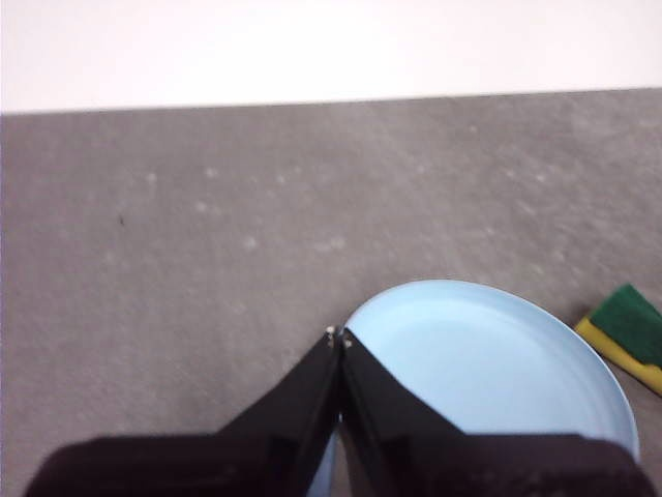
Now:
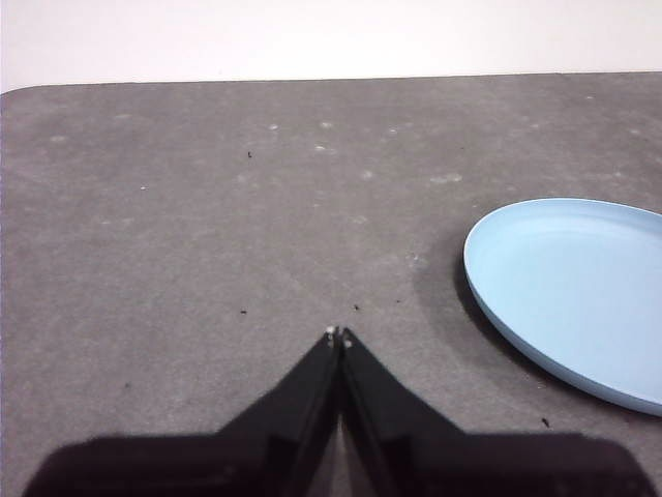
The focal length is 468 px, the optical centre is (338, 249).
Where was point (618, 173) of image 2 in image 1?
[489, 228]
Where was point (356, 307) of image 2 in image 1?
hidden
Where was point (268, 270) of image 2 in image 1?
[133, 390]
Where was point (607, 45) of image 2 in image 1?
[492, 69]
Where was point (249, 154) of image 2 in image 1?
[122, 220]
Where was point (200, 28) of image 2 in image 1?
[66, 55]
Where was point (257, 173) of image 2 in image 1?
[129, 247]
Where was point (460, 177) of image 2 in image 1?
[344, 242]
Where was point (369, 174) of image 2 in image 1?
[253, 242]
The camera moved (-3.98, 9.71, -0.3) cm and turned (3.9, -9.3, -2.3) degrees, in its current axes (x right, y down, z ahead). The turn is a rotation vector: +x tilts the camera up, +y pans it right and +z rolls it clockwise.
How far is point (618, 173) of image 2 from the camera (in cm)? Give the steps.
Same point in image 1: (489, 228)
Lens distortion: small
With the camera's turn undone = (489, 228) rotated by (-3.9, 9.3, 2.3) degrees = (578, 268)
Disparity in y = 268 - 173 = 95 px
Pixels from centre = 268 - 249 = 19 px
Depth = (focal length * move down - pixels from centre * move ahead) / disparity = (468 * 9.71 - 19 * (-0.3)) / 95 = (4544.28 - (-5.7)) / 95 = 4549.98 / 95 = 47.9 cm
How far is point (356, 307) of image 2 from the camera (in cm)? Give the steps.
Same point in image 1: hidden, so can't triangulate
Estimated depth: about 30.1 cm
